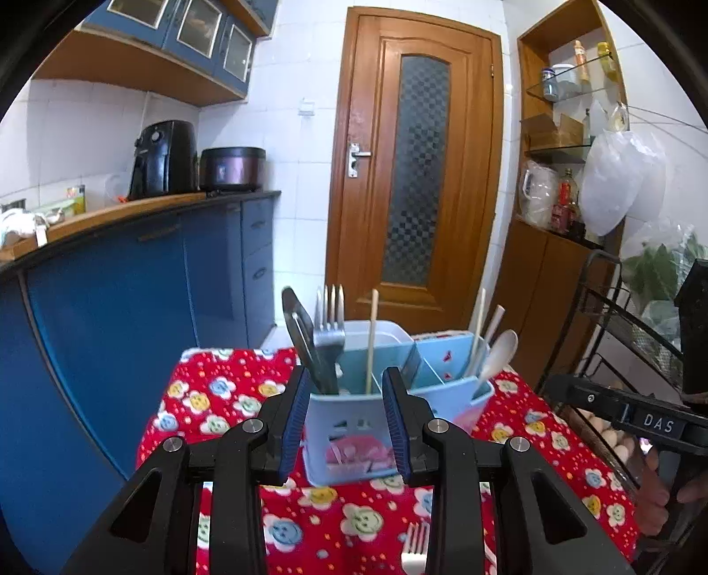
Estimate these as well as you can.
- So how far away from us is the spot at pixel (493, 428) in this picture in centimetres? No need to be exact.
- 31 centimeters
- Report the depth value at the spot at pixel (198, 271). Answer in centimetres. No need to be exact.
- 72 centimeters
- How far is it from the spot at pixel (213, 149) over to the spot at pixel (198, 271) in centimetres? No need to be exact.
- 60 centimeters
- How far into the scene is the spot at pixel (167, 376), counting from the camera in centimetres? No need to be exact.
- 59 centimeters
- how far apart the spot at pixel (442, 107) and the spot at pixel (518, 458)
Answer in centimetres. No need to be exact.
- 150 centimeters
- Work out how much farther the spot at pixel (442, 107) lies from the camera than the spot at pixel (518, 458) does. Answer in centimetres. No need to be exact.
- 100 centimeters
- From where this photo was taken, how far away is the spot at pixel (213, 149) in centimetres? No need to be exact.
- 92 centimeters
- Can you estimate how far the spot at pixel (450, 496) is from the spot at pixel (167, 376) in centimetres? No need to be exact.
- 75 centimeters
